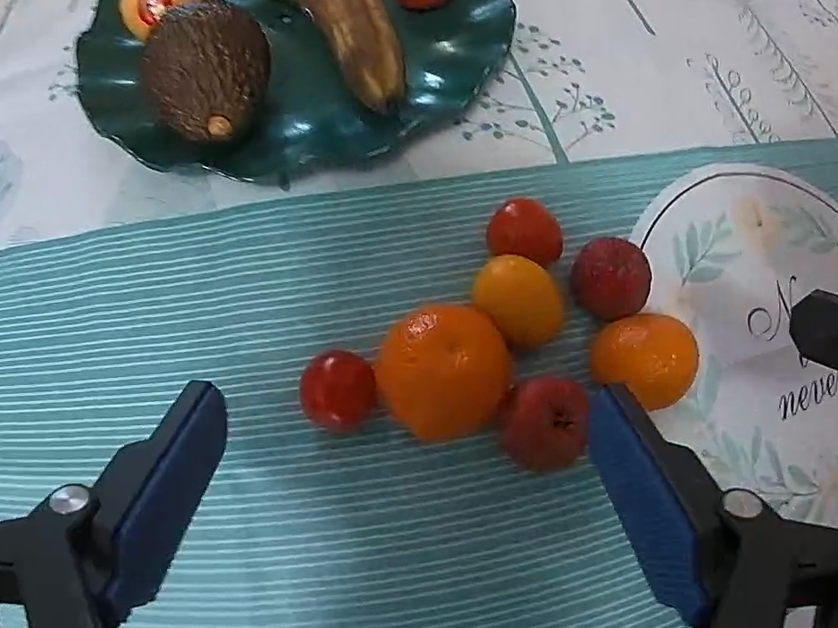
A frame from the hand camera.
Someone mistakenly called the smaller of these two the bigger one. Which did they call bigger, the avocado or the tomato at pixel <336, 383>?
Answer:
the tomato
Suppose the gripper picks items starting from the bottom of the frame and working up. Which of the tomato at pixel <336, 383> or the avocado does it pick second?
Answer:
the avocado
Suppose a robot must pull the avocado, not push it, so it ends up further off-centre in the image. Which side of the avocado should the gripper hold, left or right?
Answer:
left
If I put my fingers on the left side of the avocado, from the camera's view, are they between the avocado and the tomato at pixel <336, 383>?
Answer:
no
